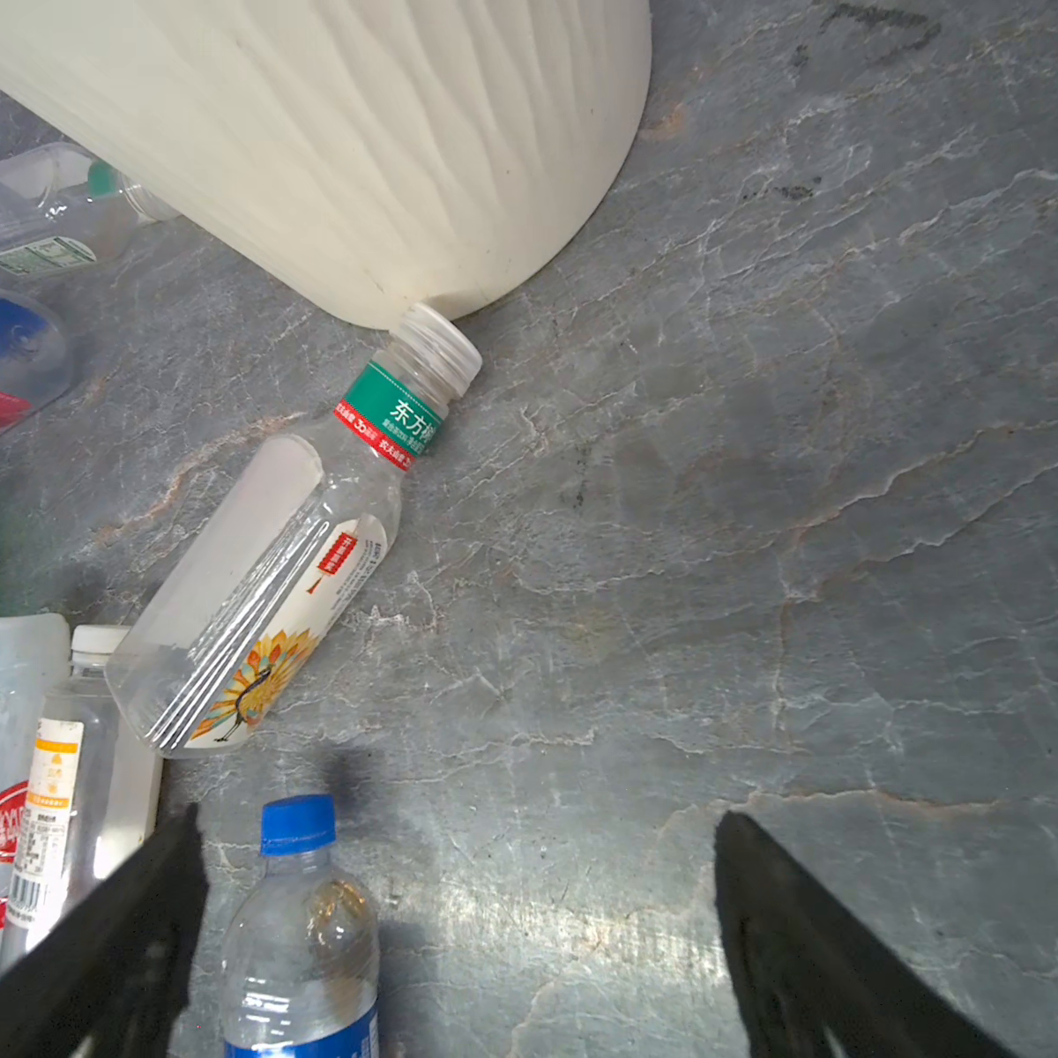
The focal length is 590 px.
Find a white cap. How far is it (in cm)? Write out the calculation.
Location: (427, 332)
Endpoints: (406, 312), (473, 378)
Apparent span = √((473 − 406)² + (378 − 312)²) = 94 px
True span ≈ 3.8 cm
Depth = focal length × true span ÷ apparent span = 590 × 3.8 ÷ 94 = 23.9 cm
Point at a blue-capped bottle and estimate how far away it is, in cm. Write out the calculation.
Location: (298, 994)
Endpoints: (230, 926), (376, 926)
Apparent span = 376 − 230 = 146 px
True span ≈ 5.6 cm
Depth = focal length × true span ÷ apparent span = 590 × 5.6 ÷ 146 = 22.6 cm
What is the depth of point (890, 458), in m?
0.21
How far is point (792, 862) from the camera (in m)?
0.08
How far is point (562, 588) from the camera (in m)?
0.25
